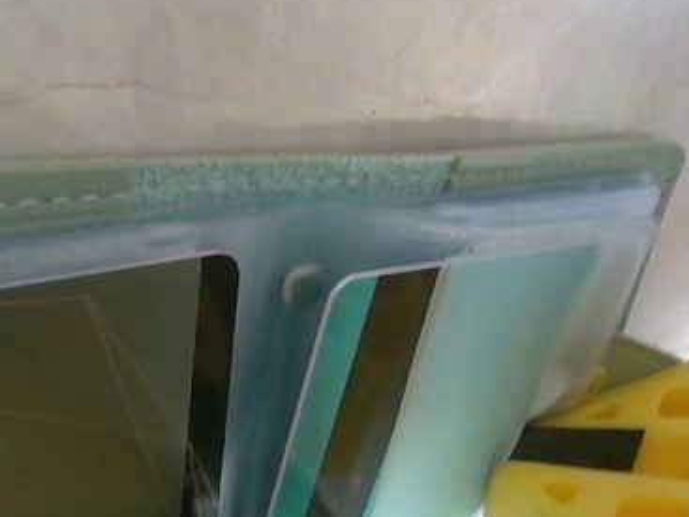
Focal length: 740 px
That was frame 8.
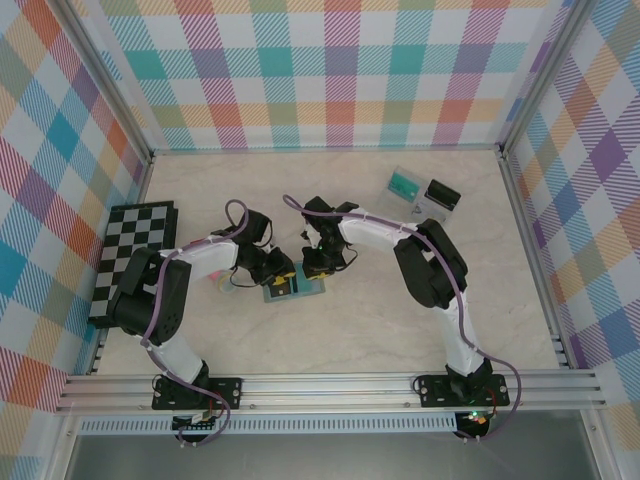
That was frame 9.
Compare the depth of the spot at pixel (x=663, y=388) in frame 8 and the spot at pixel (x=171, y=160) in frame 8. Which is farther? The spot at pixel (x=663, y=388) in frame 8.
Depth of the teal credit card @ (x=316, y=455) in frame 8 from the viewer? Around 96 mm.
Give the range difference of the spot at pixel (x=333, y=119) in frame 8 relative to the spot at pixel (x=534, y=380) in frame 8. Around -33 mm.
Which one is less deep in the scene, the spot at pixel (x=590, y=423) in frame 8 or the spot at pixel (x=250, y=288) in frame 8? The spot at pixel (x=250, y=288) in frame 8.
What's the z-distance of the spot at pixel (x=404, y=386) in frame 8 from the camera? Around 100 mm.
